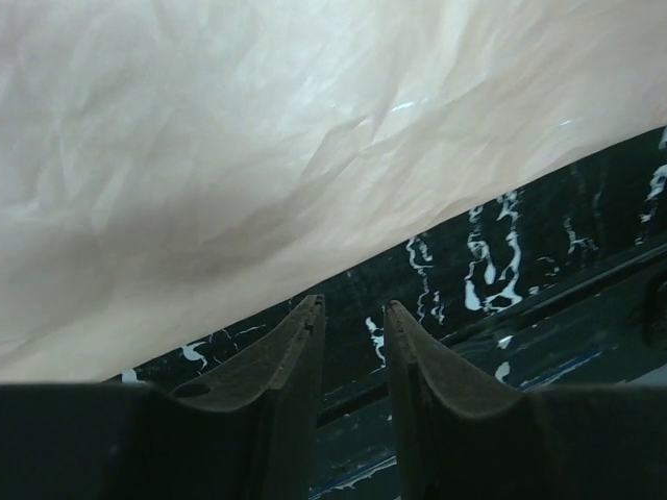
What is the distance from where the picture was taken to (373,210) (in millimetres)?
204

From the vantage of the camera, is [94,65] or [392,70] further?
[392,70]

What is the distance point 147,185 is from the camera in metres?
0.162

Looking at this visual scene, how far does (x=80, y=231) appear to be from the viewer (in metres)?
0.160

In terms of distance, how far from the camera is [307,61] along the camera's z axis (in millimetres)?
161

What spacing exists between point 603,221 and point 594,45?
12.2 cm

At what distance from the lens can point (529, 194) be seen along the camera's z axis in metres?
0.251

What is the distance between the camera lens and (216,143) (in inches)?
6.45

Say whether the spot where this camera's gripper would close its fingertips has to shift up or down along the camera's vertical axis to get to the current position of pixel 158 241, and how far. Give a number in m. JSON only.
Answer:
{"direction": "up", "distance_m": 0.022}

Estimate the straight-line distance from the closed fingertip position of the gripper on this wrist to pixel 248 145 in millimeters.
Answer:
71

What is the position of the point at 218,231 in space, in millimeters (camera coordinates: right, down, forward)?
(-45, -7, 180)

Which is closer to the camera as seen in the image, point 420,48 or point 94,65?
point 94,65

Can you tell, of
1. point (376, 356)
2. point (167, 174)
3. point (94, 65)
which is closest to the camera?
point (94, 65)

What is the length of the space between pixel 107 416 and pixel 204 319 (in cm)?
17.5

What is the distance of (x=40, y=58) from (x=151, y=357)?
0.126 metres

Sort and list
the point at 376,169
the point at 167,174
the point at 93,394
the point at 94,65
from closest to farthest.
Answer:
the point at 93,394
the point at 94,65
the point at 167,174
the point at 376,169

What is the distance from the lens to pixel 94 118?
5.76 inches

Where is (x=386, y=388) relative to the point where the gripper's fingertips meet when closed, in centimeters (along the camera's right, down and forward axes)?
(3.0, 7.4, 15.2)

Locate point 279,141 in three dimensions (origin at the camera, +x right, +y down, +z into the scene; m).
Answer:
(-0.020, -0.041, 0.171)

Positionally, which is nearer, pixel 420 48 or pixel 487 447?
pixel 487 447

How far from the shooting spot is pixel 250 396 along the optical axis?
6.9 cm

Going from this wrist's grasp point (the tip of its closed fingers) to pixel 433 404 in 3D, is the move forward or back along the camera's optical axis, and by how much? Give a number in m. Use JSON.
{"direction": "back", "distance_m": 0.085}

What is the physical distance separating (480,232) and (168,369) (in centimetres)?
18.8

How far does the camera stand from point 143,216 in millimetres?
166

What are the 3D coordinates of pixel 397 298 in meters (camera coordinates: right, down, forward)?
(0.038, 0.028, 0.262)

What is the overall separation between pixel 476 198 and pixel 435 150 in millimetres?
43

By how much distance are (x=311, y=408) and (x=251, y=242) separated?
8.8cm
